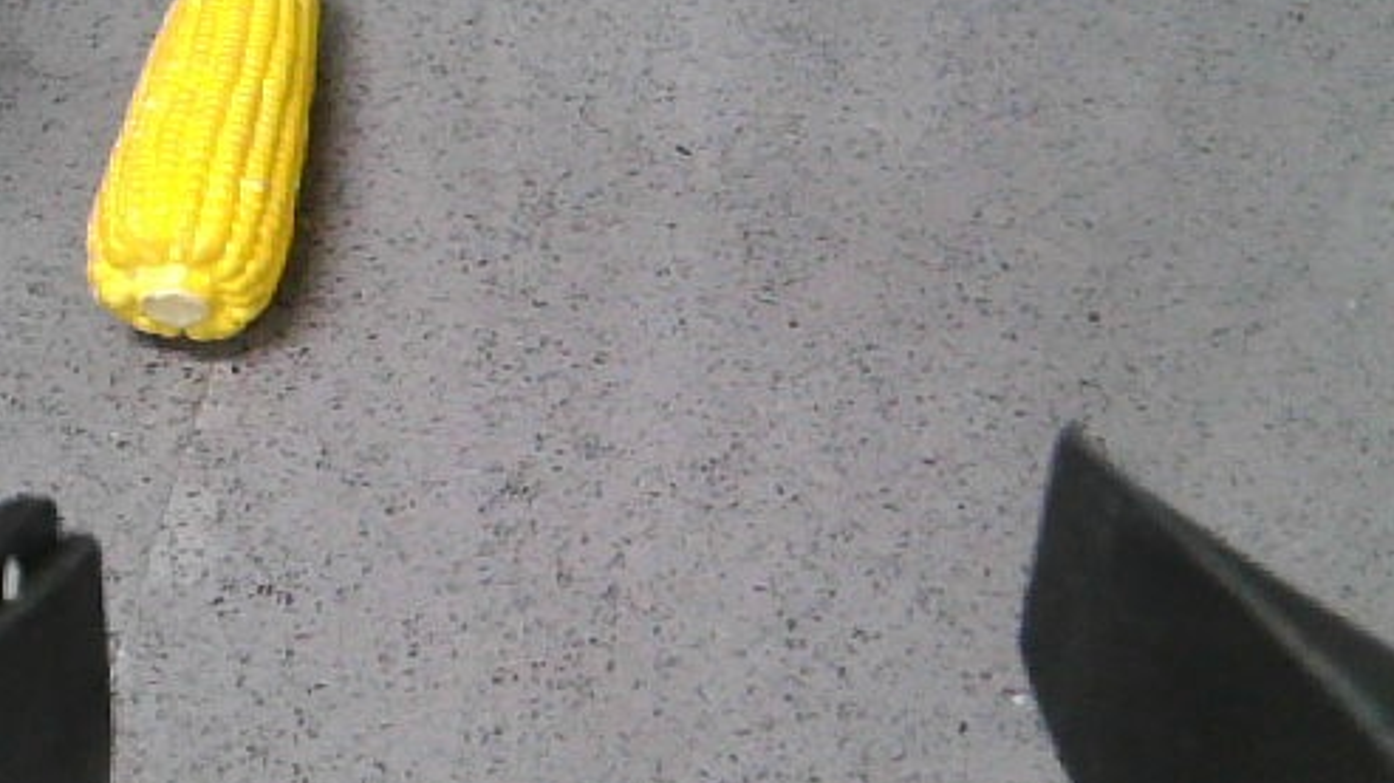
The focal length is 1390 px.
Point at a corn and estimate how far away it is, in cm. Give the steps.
Location: (190, 224)
Opposite edges: (135, 97), (305, 139)
Size in pixels = sqrt((305 - 135)^2 + (139 - 97)^2) = 175 px
Actual size ≈ 4.7 cm
Depth = focal length * actual size / size in pixels = 1390 * 4.7 / 175 = 37.3 cm
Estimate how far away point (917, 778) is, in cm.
29.6
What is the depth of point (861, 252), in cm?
40.3
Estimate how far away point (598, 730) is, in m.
0.302
